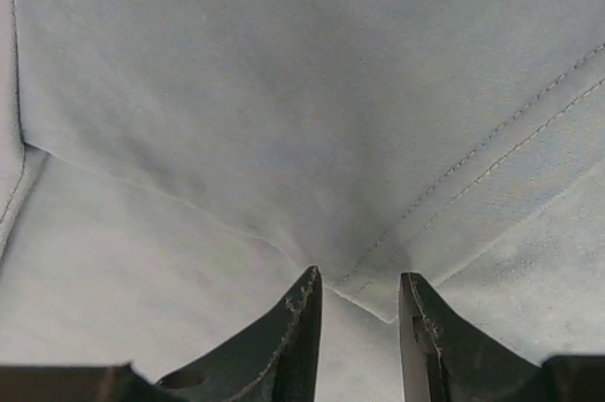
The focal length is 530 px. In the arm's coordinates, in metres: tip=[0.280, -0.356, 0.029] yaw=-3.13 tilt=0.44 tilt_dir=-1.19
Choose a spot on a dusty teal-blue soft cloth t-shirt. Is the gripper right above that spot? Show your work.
Dusty teal-blue soft cloth t-shirt: at (349, 69)
Spot straight below the gripper: (367, 269)
Gap right in the image ≈ -0.004 m
Gap up in the image ≈ 0.058 m
Image right, in the arm's axes = (cos(yaw), sin(yaw)) = (cos(-3.13), sin(-3.13)) = (-1.000, -0.012)
Image up, in the arm's axes = (-sin(yaw), cos(yaw)) = (0.012, -1.000)
Move = gap right * image right + gap up * image up = -0.004 * (-1.000, -0.012) + 0.058 * (0.012, -1.000) = (0.005, -0.058) m
Goal = tip + move = (0.280, -0.356) + (0.005, -0.058) = (0.285, -0.414) m
Length of the move = sqrt(0.005^2 + (-0.058)^2) = 0.058 m
Lined up (within 0.02 m)? 0.058 >= 0.02, so no
